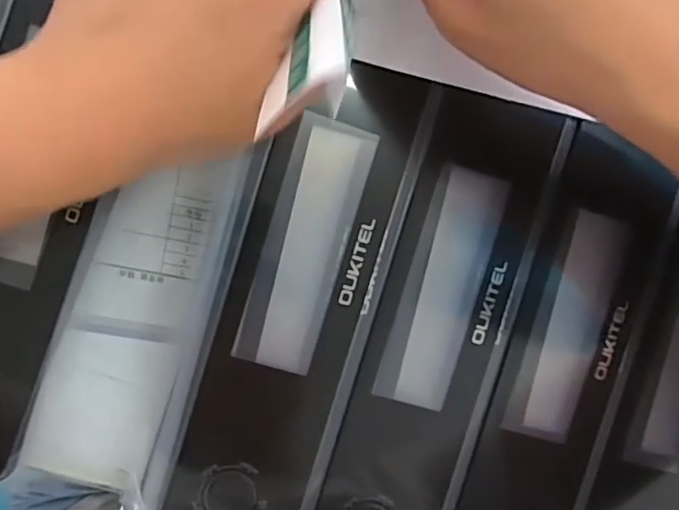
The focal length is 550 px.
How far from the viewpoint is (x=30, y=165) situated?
6.88 inches

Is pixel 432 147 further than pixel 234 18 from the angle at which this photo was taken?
Yes

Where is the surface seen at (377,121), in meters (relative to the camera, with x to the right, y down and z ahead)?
(0.016, -0.062, 0.265)

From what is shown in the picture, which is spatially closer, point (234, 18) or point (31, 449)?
point (234, 18)

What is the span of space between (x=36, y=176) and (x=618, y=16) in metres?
0.195

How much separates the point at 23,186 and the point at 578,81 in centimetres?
19.4

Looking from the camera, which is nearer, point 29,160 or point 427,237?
point 29,160

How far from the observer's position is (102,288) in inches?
10.48

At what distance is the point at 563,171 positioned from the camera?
29.0 centimetres

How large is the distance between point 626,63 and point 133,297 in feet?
0.757

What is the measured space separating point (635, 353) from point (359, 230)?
16.3cm

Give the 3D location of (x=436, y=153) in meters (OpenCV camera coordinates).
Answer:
(0.044, -0.049, 0.275)

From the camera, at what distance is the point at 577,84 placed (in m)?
0.205

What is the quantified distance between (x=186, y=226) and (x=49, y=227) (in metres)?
0.067

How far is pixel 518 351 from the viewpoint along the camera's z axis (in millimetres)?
291

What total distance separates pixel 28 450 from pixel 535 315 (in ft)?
0.869

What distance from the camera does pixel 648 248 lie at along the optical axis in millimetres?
306

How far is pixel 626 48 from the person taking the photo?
0.191 metres

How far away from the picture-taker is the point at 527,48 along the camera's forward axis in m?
0.205

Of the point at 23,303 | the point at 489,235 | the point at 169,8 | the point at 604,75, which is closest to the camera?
the point at 169,8

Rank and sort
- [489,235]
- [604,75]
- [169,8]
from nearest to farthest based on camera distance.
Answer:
1. [169,8]
2. [604,75]
3. [489,235]

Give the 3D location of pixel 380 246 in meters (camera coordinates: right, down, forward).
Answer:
(0.018, -0.004, 0.269)

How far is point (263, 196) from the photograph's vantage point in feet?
0.828
